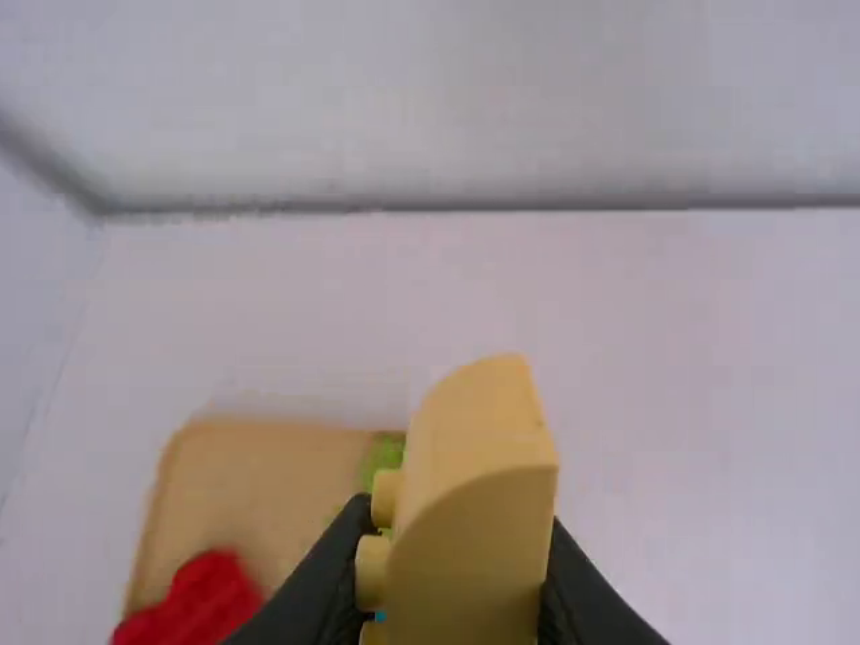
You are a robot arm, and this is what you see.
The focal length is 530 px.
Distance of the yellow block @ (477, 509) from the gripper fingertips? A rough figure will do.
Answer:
About 4cm straight-line.
